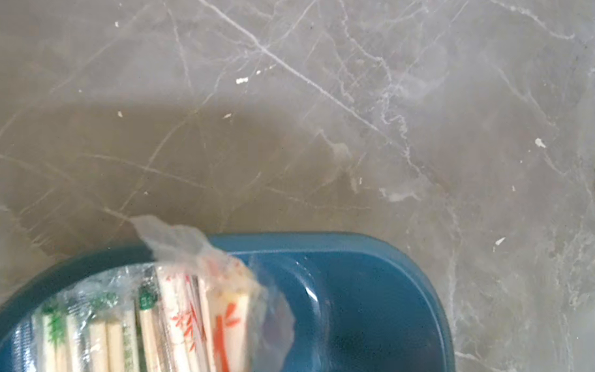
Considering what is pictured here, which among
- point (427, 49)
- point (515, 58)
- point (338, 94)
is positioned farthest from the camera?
point (515, 58)

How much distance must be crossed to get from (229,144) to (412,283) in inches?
3.52

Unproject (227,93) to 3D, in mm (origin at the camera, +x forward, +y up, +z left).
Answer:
(191, 39, 32)

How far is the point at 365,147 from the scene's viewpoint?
23.2 cm

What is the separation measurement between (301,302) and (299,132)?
74 millimetres

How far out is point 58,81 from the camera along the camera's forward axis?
153 millimetres

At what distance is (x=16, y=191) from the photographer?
0.15 metres

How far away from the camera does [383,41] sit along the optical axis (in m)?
0.24

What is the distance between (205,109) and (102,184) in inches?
2.09

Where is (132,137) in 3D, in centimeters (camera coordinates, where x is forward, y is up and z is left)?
(16.9, 1.9, 6.8)

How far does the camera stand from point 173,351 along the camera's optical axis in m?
0.14

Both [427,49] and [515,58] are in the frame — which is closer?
[427,49]

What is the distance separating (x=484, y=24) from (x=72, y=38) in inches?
9.09

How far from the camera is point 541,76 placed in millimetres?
304

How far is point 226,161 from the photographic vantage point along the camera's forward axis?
7.52 inches

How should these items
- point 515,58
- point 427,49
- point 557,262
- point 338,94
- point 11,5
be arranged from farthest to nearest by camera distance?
point 557,262, point 515,58, point 427,49, point 338,94, point 11,5

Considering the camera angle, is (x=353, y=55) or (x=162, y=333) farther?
(x=353, y=55)

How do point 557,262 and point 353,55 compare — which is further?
point 557,262

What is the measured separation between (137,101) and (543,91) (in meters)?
0.26

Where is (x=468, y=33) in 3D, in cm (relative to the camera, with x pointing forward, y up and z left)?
(27.0, 8.3, -9.4)

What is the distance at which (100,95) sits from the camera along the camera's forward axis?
6.36 inches

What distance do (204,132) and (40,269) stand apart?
0.08 m

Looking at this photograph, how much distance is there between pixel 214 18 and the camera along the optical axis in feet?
0.61
